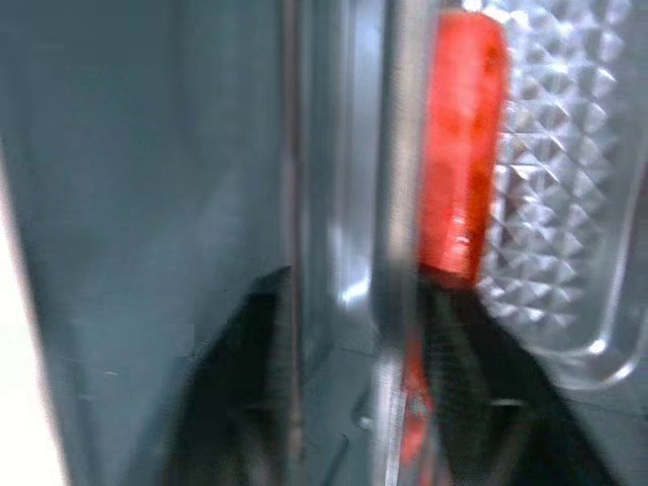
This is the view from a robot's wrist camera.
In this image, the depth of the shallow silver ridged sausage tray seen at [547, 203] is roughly 21.1 centimeters.
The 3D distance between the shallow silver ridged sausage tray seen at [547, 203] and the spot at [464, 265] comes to 15.9 centimeters.
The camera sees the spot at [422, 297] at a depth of 8.4 centimeters.
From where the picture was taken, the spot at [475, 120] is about 8.3 centimeters away.
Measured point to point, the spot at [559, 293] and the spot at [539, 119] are 9.5 centimeters apart.
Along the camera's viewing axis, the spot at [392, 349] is 9.0 centimeters out.
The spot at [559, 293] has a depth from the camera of 22.0 centimeters.
